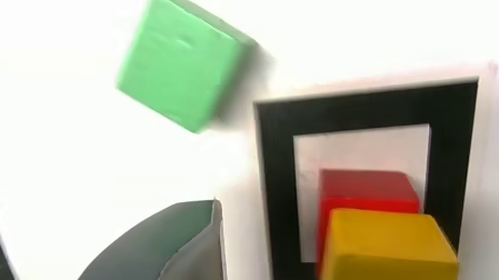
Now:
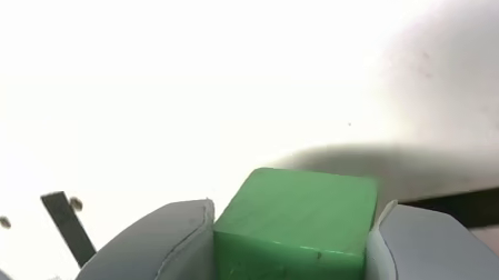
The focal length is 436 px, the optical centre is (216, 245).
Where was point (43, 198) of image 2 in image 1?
out of view
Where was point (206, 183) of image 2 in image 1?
[82, 65]
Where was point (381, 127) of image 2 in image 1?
[247, 20]
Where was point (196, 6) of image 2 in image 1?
out of view
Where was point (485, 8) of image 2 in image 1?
out of view
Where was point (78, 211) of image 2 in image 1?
out of view
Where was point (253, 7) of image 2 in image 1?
out of view
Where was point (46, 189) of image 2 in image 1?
out of view
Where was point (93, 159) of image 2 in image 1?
out of view
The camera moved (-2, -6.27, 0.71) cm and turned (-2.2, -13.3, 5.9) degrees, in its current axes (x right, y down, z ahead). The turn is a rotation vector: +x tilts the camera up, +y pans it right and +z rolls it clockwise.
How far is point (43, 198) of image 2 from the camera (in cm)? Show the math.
Same point in image 1: out of view, so can't triangulate
Estimated depth ≈ 25.7 cm
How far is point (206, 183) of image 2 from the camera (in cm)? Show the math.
Same point in image 1: (82, 65)
Lens distortion: small
With the camera's turn undone = (82, 65) rotated by (2.2, 13.3, -5.9) degrees = (168, 63)
Shift in y = 63 − 183 = -120 px
Pixels from centre = 63 − 245 = -182 px
Depth = (focal length × move down − pixels from centre × move ahead) / shift = (436 × (-6.27) − (-182) × 0.71) / (-120) = (-2733.72 − (-129.22)) / (-120) = -2604.5 / (-120) = 21.7 cm
